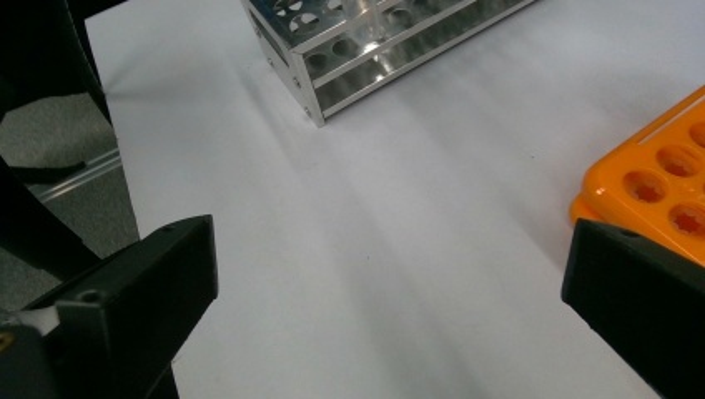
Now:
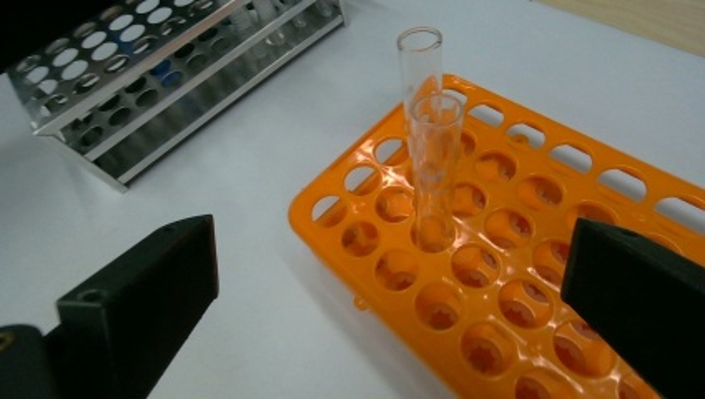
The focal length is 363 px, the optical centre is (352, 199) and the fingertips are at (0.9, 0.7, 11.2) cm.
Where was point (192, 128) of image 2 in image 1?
[412, 65]
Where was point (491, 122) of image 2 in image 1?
out of view
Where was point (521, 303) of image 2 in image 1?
out of view
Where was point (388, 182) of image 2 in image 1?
out of view
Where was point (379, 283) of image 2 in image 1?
out of view
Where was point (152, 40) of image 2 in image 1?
out of view
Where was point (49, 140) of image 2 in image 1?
[297, 58]
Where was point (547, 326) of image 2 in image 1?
out of view
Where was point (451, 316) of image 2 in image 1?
out of view
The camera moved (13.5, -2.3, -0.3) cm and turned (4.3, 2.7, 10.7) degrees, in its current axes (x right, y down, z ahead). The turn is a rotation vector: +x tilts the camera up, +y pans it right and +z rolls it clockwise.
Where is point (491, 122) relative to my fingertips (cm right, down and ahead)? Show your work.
Match in image 1: out of view, so can't triangulate
Depth ≈ 19.6 cm
Right of the camera = (x - centre x) · depth / focal length = (491 - 352) · 19.6 / 363 = 7.5 cm
Down from the camera = (y - centre y) · depth / focal length = (122 - 199) · 19.6 / 363 = -4.2 cm
From the fingertips = (right, down, depth) - fingertips = (7.5, -4.2, 19.6) - (0.9, 0.7, 11.2) = (6.6, -4.9, 8.4) cm
Between the fingers? no
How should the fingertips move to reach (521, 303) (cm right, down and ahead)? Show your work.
Match in image 1: out of view, so can't triangulate
Depth ≈ 13.6 cm
Right of the camera = (x - centre x) · depth / focal length = (521 - 352) · 13.6 / 363 = 6.3 cm
Down from the camera = (y - centre y) · depth / focal length = (303 - 199) · 13.6 / 363 = 3.9 cm
From the fingertips = (right, down, depth) - fingertips = (6.3, 3.9, 13.6) - (0.9, 0.7, 11.2) = (5.4, 3.2, 2.4) cm
Between the fingers? no
